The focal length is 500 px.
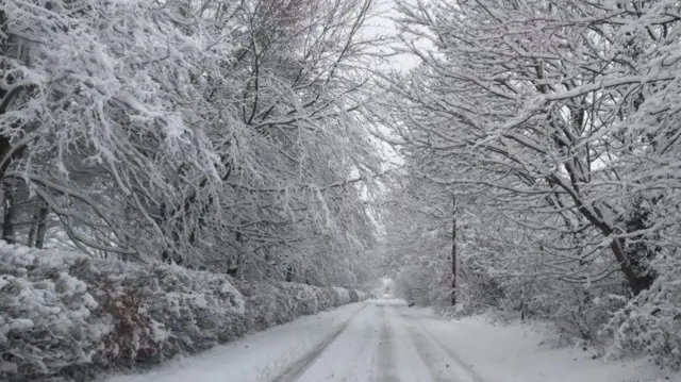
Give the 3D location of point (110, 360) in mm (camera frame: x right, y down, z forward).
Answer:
(-2983, 2191, 6453)

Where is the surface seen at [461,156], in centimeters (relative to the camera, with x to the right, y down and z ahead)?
(206, -58, 848)

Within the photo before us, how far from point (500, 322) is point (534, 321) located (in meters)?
5.37

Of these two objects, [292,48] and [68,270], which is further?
[292,48]

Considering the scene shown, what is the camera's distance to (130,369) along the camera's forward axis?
7.03 metres

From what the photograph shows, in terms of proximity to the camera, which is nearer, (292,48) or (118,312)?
(118,312)

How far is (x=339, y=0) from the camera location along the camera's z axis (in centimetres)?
1192

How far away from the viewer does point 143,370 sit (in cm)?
731

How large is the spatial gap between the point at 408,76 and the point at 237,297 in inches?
249

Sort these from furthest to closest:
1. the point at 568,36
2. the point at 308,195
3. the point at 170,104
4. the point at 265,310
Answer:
the point at 265,310
the point at 308,195
the point at 170,104
the point at 568,36

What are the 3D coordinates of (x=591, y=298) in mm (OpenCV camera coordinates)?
(5398, 2315, 10734)

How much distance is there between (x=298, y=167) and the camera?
1229cm

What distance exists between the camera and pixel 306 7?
11281mm

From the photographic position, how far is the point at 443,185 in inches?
356

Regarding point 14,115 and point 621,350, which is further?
point 621,350

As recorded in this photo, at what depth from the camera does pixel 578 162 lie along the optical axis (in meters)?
8.30

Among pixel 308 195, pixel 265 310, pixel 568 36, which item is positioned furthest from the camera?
pixel 265 310

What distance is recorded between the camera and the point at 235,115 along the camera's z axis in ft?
37.1

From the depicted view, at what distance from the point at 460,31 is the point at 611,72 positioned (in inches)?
109

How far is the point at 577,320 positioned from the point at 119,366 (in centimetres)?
862

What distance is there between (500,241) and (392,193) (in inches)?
111

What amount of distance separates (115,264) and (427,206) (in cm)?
931

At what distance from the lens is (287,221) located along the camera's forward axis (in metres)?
13.5
